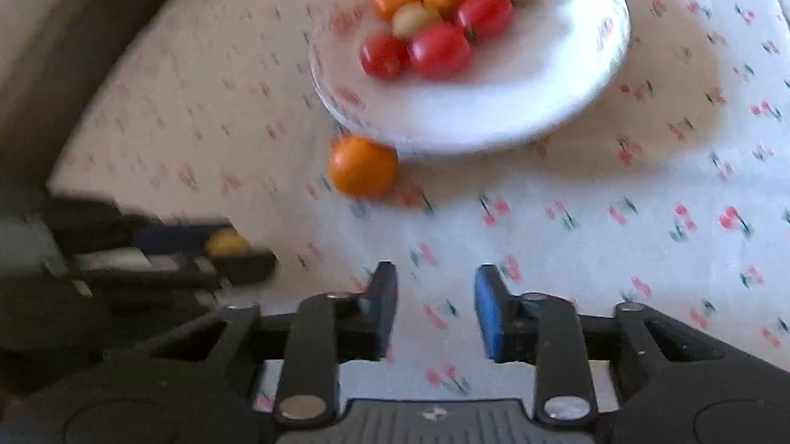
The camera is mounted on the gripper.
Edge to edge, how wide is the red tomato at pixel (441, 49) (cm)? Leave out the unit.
3.2

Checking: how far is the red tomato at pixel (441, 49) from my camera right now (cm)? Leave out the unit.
23.4

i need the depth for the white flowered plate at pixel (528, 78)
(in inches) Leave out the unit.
9.6

